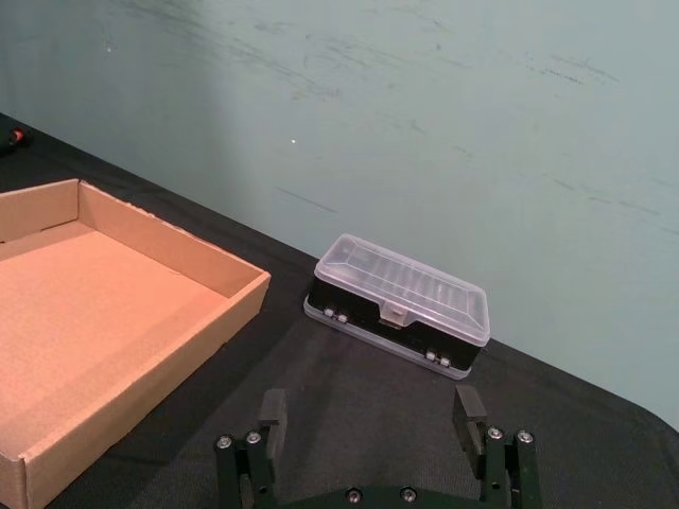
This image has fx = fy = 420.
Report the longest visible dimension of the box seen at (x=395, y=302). around 158 mm
